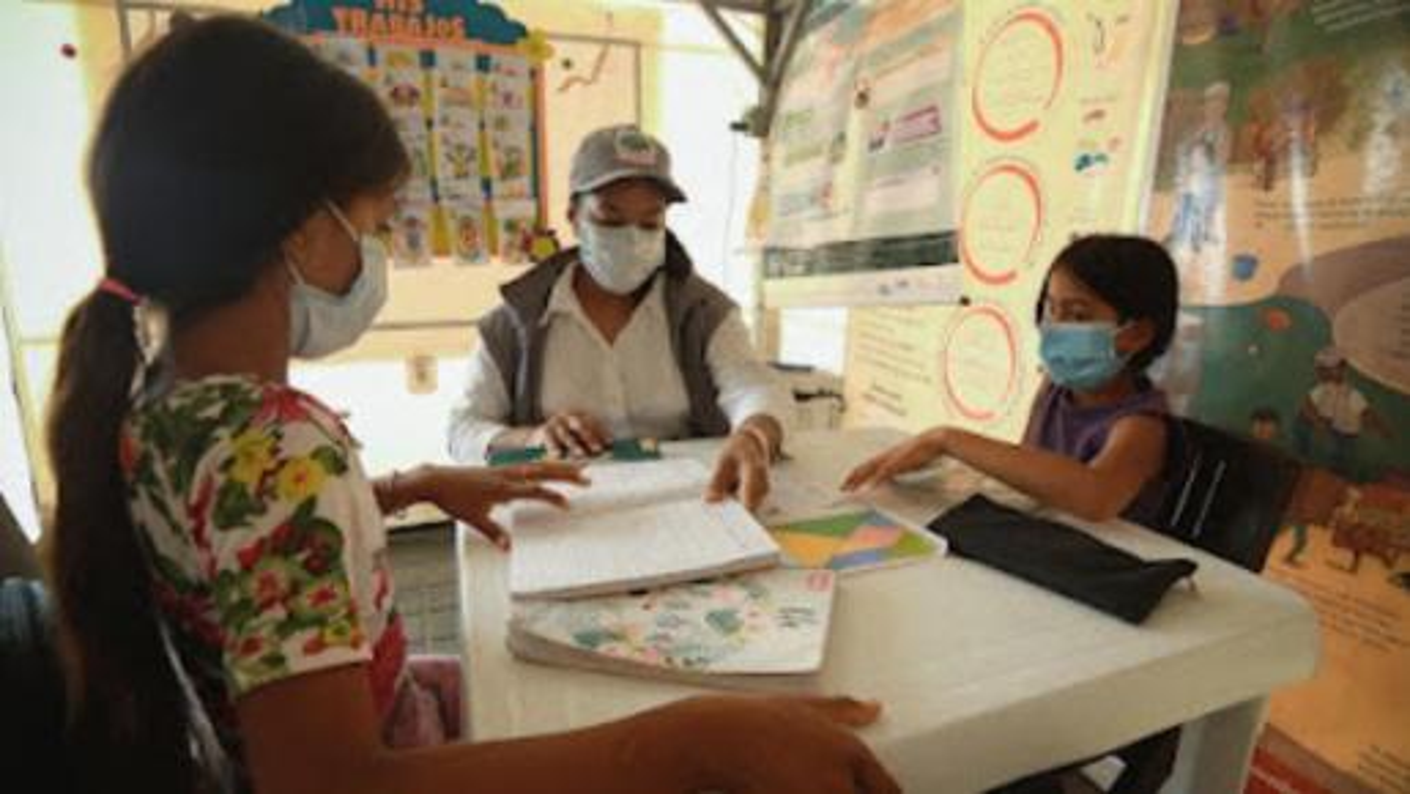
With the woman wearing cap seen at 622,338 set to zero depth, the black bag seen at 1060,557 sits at -0.78 m.
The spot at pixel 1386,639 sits 1.22 m from the camera.
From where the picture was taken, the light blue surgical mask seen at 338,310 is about 0.80 m away.
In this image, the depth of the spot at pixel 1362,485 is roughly 1.22 m.
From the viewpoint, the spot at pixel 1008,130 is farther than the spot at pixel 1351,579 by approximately 0.68 m.
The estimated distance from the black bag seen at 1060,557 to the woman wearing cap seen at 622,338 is 0.96 m.
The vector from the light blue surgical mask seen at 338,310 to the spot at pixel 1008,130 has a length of 1.60 m.
